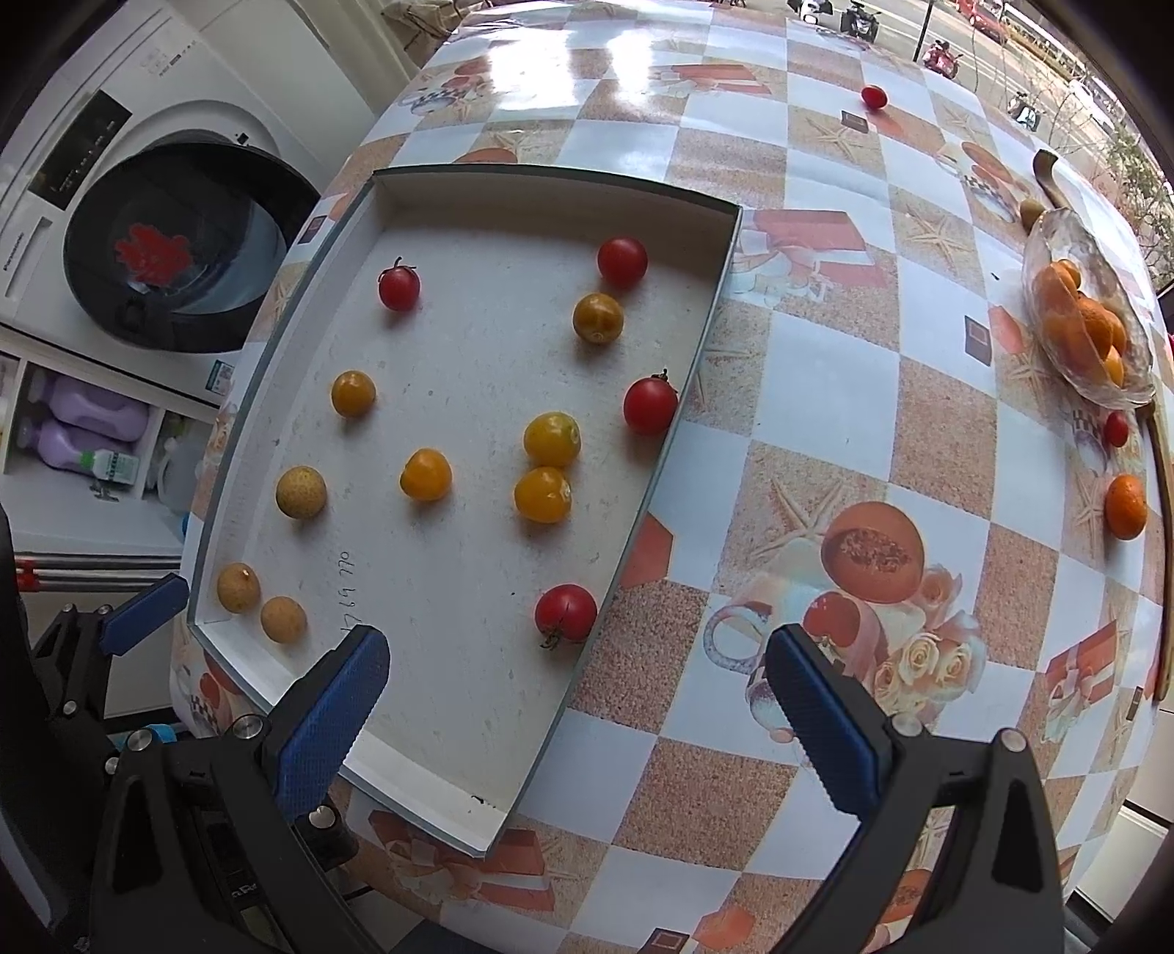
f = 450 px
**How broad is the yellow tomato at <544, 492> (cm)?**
Maybe 2.2 cm.

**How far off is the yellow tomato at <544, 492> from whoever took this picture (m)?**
It's about 0.167 m away.

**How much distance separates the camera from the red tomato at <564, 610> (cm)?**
The camera is 16.0 cm from the red tomato at <564, 610>.

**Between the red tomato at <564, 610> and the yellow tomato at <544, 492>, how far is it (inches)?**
Around 1.7 in.

